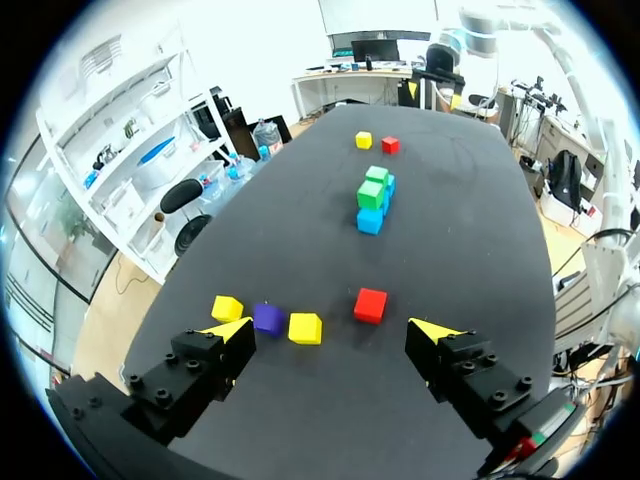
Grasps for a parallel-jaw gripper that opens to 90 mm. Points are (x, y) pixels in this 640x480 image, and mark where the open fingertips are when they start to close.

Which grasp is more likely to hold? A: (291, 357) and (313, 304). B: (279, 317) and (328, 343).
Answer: A

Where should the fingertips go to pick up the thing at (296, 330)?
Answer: [[287, 331], [330, 331]]

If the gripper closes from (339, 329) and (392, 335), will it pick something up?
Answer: No

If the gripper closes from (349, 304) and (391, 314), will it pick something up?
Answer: Yes

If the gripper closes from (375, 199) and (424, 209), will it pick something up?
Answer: No

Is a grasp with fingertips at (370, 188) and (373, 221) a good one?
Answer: No

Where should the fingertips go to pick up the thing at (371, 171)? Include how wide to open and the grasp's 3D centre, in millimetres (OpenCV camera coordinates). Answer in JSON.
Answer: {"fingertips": [[353, 188], [401, 196]], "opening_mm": 83, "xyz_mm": [77, -86, 333]}

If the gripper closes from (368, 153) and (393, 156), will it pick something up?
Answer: No

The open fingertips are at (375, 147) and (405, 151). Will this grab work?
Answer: Yes

